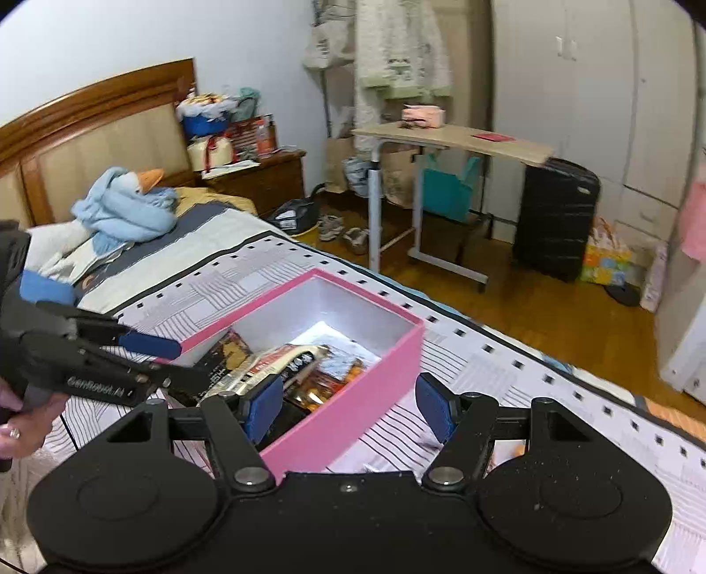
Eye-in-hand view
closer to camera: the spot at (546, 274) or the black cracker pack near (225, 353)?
black cracker pack near (225, 353)
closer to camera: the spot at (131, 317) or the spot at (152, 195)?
spot at (131, 317)
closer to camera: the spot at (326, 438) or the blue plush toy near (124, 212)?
spot at (326, 438)
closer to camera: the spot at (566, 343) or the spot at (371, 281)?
spot at (371, 281)
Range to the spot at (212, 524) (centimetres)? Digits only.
4.2
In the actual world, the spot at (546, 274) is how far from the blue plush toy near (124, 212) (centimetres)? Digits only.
173.9
